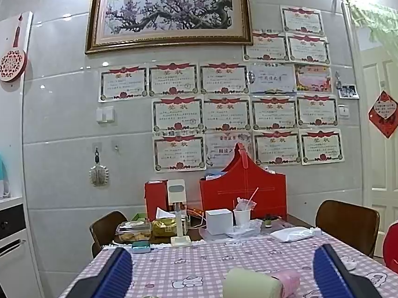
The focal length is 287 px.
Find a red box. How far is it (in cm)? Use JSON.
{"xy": [242, 189], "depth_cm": 134.5}
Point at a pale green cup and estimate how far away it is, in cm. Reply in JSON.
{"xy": [252, 289], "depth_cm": 51.7}
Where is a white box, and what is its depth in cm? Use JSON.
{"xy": [219, 222], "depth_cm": 113.8}
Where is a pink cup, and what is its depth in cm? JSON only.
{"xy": [289, 283], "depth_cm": 54.9}
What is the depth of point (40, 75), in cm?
139.8
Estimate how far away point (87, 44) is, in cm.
141.3
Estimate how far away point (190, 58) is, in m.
1.498
